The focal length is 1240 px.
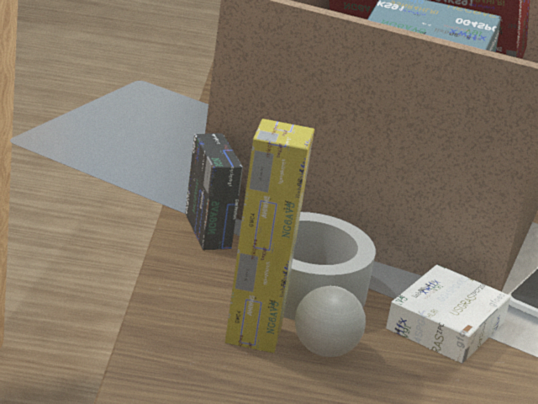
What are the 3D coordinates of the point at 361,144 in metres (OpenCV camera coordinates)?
(0.083, -0.051, 1.111)

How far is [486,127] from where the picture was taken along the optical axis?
41.80 inches

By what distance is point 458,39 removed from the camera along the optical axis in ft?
3.82

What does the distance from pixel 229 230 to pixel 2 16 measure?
2.457 feet

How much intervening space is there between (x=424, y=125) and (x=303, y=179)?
0.18m

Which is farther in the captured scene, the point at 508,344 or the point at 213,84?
the point at 213,84

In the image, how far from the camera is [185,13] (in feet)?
11.94

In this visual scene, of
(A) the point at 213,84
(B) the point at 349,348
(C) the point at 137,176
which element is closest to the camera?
(B) the point at 349,348

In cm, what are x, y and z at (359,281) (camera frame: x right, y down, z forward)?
(7.6, 6.7, 104.8)

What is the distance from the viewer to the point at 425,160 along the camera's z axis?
1094mm

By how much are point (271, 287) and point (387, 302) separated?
15.9 centimetres

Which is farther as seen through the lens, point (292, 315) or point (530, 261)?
point (530, 261)

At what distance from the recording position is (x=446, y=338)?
102.2cm

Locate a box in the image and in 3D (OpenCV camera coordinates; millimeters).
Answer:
(213, 191), at (-49, -9, 1101)

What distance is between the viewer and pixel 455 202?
1.10 m

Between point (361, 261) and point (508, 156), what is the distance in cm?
15.5

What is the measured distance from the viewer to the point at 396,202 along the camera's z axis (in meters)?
1.12

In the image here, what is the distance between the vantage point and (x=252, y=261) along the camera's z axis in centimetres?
96.6
